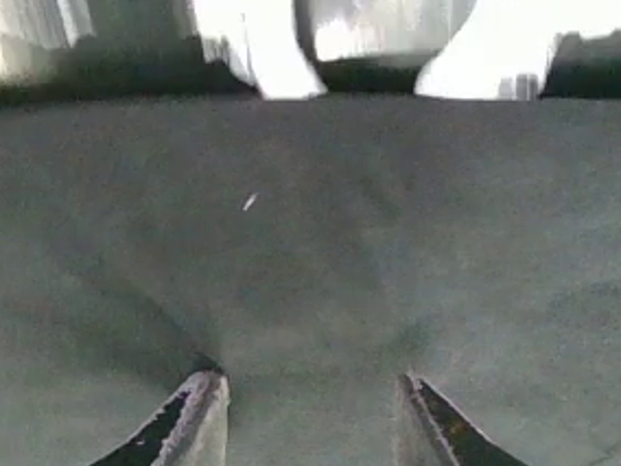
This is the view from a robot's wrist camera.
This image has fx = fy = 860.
Q: distance from camera to the spot at <289, 165>?
A: 13.0 cm
Q: Checking: how far is the spot at <497, 178> from my camera right now?
A: 13.6 cm
Q: Depth of the black cloth located at <49, 254> from the viewer?
A: 13.3 cm
Q: How far is the spot at <563, 95> from me, looking through this camera?
A: 13.3 cm
